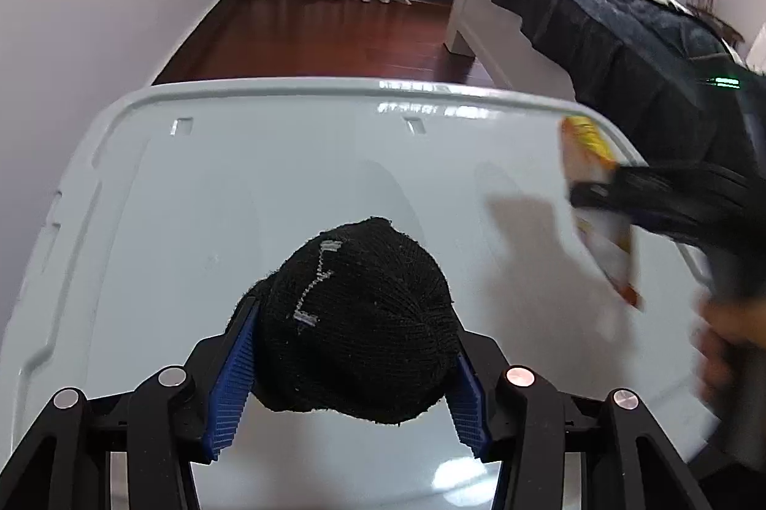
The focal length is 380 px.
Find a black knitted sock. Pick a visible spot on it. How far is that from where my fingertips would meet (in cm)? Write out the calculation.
Where the fingertips would meet: at (347, 314), depth ≈ 13.1 cm
Black knitted sock: at (357, 323), depth ≈ 8.8 cm
Forward = object depth - fingertip depth = 8.8 - 13.1 = -4.3 cm
Right of the fingertips ≈ 0.2 cm
Down from the fingertips ≈ -0.9 cm
Total distance = sqrt(forward^2 + right^2 + down^2) = sqrt((-4.3)^2 + 0.2^2 + (-0.9)^2) = 4.4 cm
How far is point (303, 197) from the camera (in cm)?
28.6
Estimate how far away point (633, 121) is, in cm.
43.0
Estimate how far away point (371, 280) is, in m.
0.095
